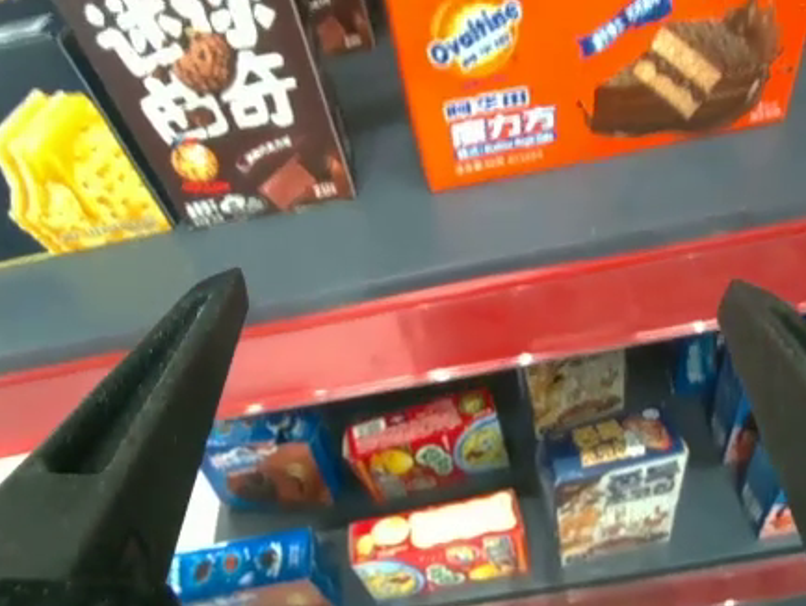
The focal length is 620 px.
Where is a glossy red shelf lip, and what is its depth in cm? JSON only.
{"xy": [474, 326], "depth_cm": 26.7}
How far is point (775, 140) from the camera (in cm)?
28.8
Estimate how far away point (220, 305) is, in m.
0.110
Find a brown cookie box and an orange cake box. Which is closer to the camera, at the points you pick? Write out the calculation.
Brown cookie box: pixel (201, 62), depth ≈ 25.5 cm
Orange cake box: pixel (448, 545), depth ≈ 53.4 cm
Compare the depths: 25.5 < 53.4
Answer: brown cookie box
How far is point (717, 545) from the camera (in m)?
0.582
